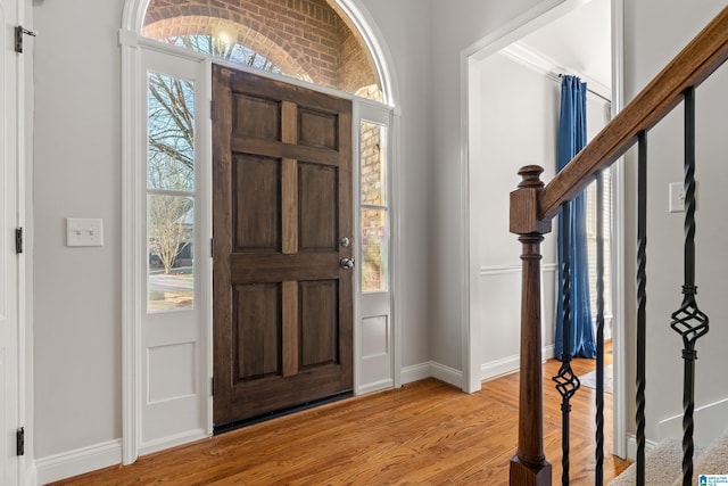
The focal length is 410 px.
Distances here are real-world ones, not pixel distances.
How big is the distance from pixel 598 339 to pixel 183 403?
6.50 ft

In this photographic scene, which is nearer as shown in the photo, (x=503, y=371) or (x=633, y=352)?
(x=633, y=352)

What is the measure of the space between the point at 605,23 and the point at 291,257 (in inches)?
117

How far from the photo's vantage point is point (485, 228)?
320 centimetres

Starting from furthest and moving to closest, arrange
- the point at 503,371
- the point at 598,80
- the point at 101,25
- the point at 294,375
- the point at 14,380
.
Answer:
the point at 598,80 → the point at 503,371 → the point at 294,375 → the point at 101,25 → the point at 14,380

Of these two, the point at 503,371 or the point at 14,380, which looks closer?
the point at 14,380

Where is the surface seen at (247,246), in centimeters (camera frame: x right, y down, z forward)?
(-67, 2, 236)

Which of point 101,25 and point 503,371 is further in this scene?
point 503,371

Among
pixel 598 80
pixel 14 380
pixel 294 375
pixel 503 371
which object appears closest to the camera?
pixel 14 380

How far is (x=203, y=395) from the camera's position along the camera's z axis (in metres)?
2.20

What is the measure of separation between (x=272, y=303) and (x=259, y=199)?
2.05ft

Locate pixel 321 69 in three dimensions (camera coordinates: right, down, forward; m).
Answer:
(-0.29, -1.16, 2.73)

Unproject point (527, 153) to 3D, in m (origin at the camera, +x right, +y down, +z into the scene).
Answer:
(1.41, -0.78, 3.53)

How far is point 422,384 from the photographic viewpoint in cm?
301

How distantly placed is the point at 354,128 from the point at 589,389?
2480 millimetres

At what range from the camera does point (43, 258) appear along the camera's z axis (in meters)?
1.79

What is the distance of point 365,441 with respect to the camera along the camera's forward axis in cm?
215

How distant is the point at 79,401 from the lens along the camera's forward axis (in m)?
1.87

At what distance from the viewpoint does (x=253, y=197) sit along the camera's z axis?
238 cm

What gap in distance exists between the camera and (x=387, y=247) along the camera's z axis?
2.95 meters

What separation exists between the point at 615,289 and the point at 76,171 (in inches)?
103

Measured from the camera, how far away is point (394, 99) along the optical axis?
9.68ft

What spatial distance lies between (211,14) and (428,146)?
5.51 ft
